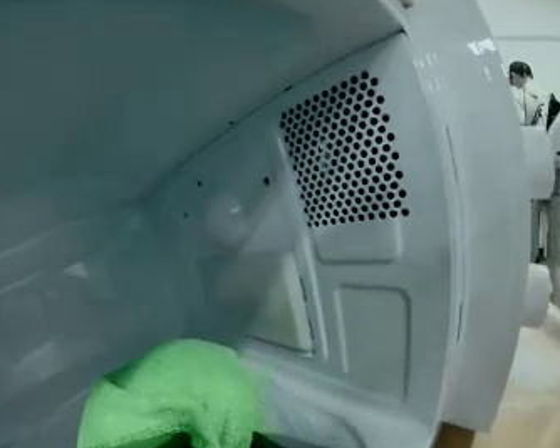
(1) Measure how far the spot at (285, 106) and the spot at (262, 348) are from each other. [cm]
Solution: 16.7cm
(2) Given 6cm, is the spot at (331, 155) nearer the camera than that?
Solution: No
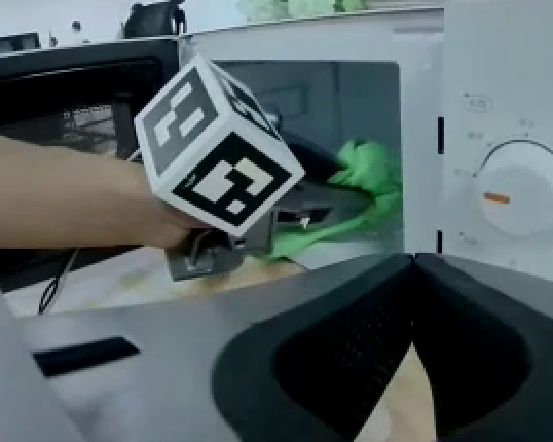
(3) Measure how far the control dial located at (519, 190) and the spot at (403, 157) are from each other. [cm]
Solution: 10.0cm
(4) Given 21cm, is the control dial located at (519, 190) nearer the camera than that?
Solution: Yes
